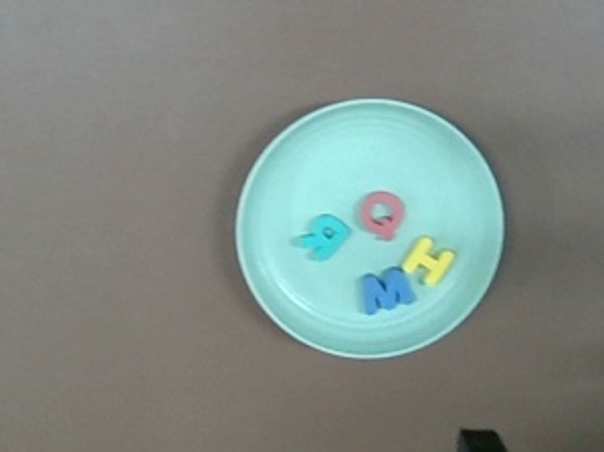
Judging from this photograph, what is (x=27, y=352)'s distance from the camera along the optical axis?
0.63 meters

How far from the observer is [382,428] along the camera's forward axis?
65.5 cm

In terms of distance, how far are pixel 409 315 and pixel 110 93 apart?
0.944 feet

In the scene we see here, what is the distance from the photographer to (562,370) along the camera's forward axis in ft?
2.12

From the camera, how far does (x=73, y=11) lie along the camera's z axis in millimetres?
570

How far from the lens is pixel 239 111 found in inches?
23.30

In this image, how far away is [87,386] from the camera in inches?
25.14

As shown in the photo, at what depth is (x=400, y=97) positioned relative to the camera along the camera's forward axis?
594 mm

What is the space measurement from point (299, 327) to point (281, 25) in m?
0.23

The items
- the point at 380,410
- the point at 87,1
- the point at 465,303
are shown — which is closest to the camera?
the point at 87,1

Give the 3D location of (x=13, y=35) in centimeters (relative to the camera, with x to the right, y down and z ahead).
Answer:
(-21.8, -14.4, 57.3)

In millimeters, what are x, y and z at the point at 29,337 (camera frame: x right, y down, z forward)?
(-219, 89, 628)

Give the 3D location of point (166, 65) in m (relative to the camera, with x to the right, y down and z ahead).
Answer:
(-0.102, -0.122, 0.582)

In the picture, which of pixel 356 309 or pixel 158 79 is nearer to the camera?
pixel 158 79

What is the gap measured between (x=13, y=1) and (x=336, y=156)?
0.27m

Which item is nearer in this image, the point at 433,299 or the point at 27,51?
the point at 27,51

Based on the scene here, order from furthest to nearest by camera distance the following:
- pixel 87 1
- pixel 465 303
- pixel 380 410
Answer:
pixel 380 410 → pixel 465 303 → pixel 87 1

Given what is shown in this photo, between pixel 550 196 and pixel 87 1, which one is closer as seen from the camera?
pixel 87 1

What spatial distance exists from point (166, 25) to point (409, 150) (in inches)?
8.10

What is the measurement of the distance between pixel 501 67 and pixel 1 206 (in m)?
0.40

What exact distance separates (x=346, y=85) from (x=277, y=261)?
14.5cm

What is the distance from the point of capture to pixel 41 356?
0.63 meters

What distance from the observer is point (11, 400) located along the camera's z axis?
2.098 feet
